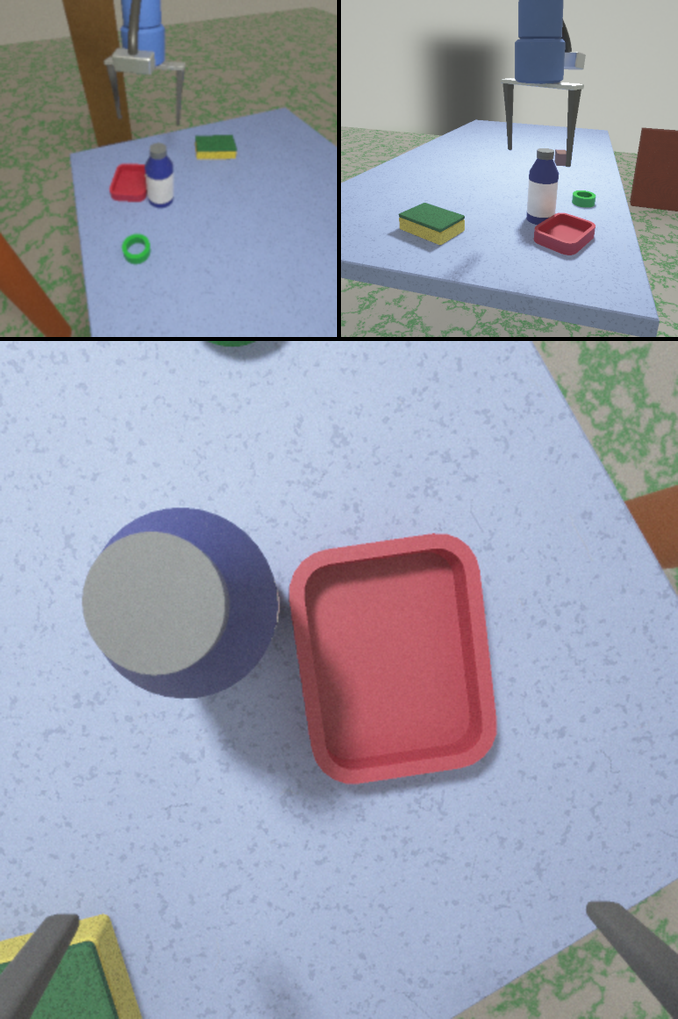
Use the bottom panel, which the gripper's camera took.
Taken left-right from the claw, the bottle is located 3.2 centimetres left.
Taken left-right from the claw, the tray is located 3.6 centimetres right.
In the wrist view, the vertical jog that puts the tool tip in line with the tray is 3.6 centimetres up.
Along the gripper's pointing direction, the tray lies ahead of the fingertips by 13.6 centimetres.
